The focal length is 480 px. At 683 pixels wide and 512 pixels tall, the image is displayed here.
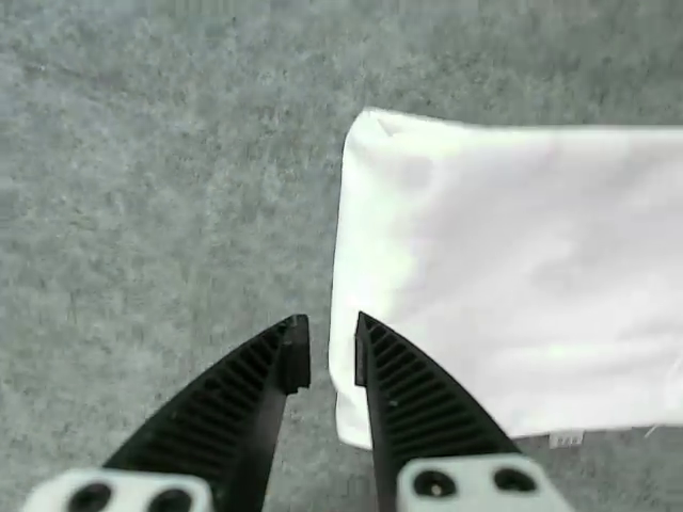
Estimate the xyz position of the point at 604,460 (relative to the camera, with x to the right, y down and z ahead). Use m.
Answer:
(0.145, 0.110, 0.257)

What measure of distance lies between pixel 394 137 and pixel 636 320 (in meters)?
0.134

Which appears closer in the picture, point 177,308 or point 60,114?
point 60,114

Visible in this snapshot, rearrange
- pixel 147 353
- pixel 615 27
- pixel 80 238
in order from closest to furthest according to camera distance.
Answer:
pixel 615 27
pixel 80 238
pixel 147 353

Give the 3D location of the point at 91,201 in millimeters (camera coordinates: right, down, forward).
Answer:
(-96, -21, 196)

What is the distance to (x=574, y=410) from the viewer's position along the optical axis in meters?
0.215

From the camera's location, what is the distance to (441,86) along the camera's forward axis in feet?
0.586

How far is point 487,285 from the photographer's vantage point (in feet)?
0.663

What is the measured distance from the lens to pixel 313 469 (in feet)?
0.853

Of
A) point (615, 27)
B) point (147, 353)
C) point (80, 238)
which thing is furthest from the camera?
point (147, 353)

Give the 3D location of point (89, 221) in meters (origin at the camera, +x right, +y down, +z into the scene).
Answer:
(-0.099, -0.013, 0.200)

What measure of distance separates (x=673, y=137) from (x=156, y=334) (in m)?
0.224

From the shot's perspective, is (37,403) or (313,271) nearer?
(313,271)

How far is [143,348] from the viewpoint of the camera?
226 mm

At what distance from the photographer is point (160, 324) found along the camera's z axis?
0.220 metres

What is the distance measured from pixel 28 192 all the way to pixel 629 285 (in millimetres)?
248

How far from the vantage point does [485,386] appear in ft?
0.694

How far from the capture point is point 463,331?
8.13 inches

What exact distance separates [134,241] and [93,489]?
0.476 feet

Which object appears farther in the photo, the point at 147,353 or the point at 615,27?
the point at 147,353

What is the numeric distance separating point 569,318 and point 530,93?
95mm

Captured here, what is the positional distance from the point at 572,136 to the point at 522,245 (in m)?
0.045

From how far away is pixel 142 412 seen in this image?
24.2 centimetres
